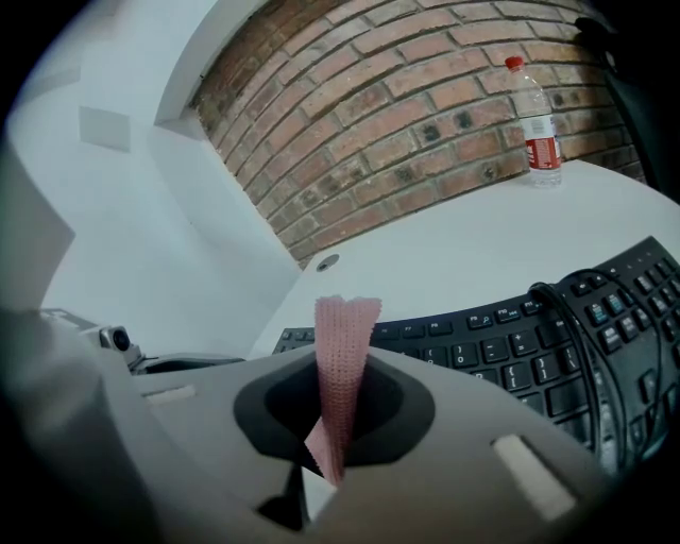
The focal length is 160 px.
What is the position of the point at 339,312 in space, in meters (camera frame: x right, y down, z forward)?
(-0.001, 0.022, 0.073)

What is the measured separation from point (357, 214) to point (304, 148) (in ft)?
0.690

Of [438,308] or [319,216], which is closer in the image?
[438,308]

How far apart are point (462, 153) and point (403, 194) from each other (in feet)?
0.525

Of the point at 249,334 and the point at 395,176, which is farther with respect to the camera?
the point at 249,334

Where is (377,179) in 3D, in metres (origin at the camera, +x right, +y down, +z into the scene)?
(0.084, -0.198, 0.335)

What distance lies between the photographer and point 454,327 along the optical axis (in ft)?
0.317

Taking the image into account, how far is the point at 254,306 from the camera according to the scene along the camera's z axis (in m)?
0.424

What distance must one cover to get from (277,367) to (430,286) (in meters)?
0.175

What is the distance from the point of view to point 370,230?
0.413 metres

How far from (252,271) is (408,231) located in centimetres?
42.7

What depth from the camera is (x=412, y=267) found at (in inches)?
8.56

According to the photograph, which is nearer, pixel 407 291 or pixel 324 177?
pixel 407 291

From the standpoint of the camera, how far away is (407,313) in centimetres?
16.4

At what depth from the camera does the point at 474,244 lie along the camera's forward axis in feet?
0.579

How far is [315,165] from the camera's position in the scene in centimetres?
35.2

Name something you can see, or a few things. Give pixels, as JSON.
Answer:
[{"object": "black cable", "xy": [575, 328]}]

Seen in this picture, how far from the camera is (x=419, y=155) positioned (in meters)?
0.279
